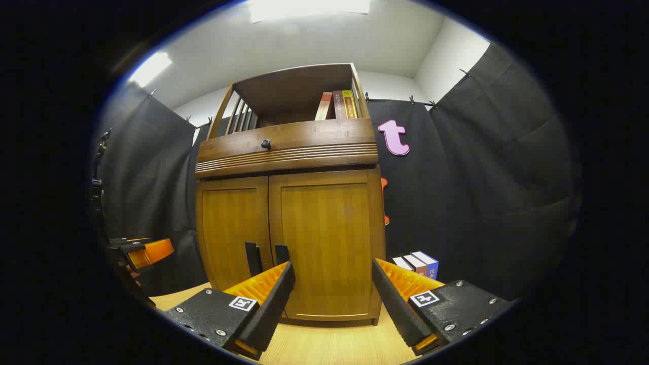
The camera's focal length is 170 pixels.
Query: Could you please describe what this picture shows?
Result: The picture shows a wooden cabinet with two doors, a drawer and an open upper shelf holding books, standing before dark curtains, with black and orange gripper fingers in the foreground.
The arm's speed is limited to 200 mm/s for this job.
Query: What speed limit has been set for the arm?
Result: 200 mm/s
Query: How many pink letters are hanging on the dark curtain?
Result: There is one pink letter on the dark curtain.
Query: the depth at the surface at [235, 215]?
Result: 40.0 centimetres
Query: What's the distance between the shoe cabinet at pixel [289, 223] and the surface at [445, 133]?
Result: 117.9 centimetres
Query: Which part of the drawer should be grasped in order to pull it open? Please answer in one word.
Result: Knob
